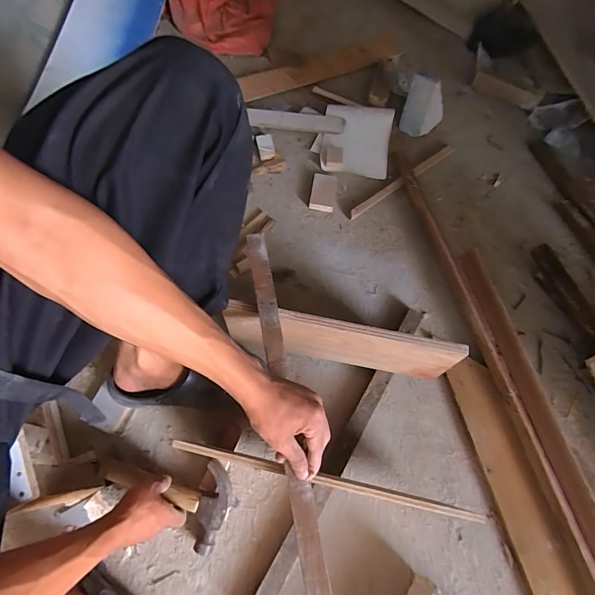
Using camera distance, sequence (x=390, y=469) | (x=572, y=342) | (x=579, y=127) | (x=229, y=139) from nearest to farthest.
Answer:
1. (x=229, y=139)
2. (x=390, y=469)
3. (x=572, y=342)
4. (x=579, y=127)

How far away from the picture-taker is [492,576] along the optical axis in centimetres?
55.8

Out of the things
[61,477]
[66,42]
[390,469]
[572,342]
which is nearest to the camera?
[61,477]

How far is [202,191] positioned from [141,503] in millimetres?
408

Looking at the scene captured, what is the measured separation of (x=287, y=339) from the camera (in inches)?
24.22

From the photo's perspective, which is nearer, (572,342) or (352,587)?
(352,587)

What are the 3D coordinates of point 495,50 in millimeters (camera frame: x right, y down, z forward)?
(719, -896, 1278)

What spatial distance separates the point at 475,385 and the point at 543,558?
0.275 meters

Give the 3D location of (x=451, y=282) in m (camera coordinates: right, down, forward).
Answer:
(0.326, -0.031, 0.748)

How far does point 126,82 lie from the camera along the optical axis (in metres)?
0.273

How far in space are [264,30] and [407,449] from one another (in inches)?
47.61

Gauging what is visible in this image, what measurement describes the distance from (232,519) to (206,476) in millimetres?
83

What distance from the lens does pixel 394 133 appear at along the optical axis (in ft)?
3.072

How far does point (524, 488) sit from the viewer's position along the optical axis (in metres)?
0.598

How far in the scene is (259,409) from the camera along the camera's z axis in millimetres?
376

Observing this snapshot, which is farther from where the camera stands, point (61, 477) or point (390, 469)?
point (390, 469)

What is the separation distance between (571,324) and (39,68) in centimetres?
136.8

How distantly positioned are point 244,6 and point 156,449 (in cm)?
122.6

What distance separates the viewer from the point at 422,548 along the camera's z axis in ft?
1.867

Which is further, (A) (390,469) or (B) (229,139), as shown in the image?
(A) (390,469)

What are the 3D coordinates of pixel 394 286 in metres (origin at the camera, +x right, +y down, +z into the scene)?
(0.209, -0.025, 0.761)

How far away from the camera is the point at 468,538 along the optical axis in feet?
1.895

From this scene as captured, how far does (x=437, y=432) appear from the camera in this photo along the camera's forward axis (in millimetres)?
650
